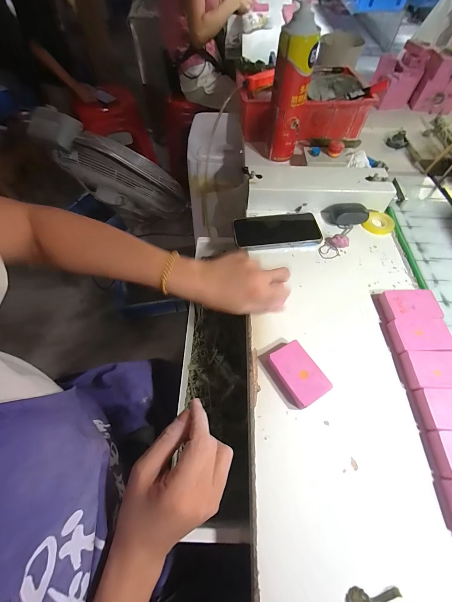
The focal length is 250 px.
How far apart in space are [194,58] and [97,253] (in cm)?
129.5

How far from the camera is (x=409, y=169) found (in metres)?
0.559

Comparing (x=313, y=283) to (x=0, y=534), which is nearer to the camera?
(x=0, y=534)

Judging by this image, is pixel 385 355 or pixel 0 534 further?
pixel 385 355

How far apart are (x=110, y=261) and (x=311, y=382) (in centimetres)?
27.9

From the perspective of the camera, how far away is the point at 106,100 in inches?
48.59

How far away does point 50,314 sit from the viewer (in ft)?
3.673

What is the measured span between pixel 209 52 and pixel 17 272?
1314mm

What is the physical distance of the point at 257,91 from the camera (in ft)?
1.842

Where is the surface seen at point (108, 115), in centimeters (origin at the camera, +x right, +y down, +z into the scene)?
(-59.1, -93.7, 126.2)

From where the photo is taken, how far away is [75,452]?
0.668 feet

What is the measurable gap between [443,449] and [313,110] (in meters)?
0.627

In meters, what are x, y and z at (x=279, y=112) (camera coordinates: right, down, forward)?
(0.099, -0.346, 0.460)

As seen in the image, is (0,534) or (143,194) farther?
(143,194)

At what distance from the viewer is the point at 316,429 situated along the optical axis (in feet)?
0.939

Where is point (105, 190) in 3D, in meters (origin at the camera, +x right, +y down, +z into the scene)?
(-0.517, -0.478, 1.079)

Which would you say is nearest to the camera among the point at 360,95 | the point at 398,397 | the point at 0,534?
the point at 0,534

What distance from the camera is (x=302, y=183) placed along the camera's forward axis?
1.432 feet

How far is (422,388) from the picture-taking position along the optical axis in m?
0.294

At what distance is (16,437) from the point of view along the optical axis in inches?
6.76

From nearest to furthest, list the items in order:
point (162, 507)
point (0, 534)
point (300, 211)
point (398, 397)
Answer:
point (0, 534) < point (162, 507) < point (398, 397) < point (300, 211)

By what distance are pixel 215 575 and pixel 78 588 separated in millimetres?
211
